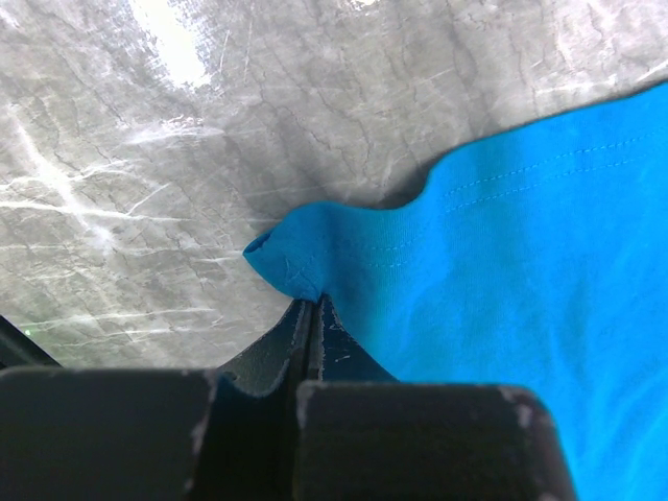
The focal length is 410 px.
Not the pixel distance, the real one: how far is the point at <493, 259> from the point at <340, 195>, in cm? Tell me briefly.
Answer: Around 6.2 cm, point to point.
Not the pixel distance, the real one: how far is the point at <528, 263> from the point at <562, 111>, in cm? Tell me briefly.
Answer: Around 5.4 cm, point to point.
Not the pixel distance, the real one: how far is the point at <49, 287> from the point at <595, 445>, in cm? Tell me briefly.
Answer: Around 26.3 cm, point to point.
